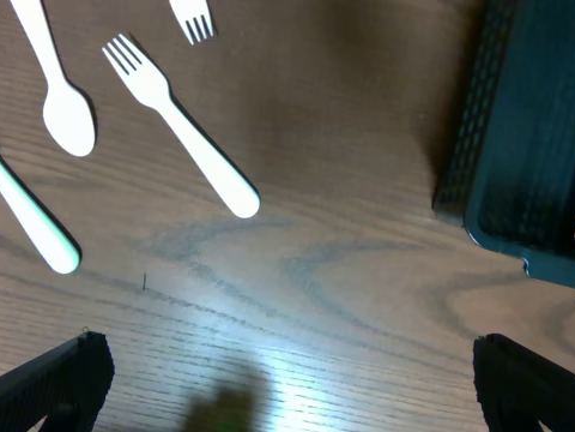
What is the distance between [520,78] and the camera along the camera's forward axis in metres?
0.295

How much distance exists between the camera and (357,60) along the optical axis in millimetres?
296

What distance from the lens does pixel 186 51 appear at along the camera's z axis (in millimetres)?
292

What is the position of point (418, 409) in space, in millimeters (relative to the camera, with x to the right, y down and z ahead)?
(103, 152, 303)

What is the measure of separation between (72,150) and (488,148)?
0.928 ft

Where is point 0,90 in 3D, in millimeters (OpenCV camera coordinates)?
(-215, -94, 288)

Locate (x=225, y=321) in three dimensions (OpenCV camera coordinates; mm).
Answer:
(-47, 80, 297)

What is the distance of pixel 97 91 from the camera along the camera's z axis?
0.291 meters

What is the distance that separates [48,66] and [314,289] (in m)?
0.261

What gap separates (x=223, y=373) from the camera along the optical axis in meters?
0.298

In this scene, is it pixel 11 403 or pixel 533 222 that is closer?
pixel 11 403

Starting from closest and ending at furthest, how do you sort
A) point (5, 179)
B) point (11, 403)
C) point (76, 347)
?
1. point (11, 403)
2. point (76, 347)
3. point (5, 179)

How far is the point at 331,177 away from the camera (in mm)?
297

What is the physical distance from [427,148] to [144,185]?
0.217 m

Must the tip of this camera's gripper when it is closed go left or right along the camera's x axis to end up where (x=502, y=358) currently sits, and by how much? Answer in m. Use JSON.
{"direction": "right", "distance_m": 0.047}

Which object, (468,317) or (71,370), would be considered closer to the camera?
(71,370)

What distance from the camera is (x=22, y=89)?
0.948 feet

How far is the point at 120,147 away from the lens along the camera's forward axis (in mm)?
292

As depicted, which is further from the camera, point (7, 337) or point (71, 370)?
point (7, 337)

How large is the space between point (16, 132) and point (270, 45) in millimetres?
202

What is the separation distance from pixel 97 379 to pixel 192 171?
211 millimetres

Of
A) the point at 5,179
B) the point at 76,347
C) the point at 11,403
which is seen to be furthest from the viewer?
the point at 5,179

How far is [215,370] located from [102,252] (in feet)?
0.406

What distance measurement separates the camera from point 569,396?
0.208 ft

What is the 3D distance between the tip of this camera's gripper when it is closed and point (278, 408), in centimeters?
23.5

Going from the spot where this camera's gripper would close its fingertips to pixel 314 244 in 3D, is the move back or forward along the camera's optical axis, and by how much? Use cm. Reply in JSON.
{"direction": "forward", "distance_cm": 20.3}

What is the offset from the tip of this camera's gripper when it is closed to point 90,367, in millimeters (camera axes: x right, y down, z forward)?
(-47, 3, 0)
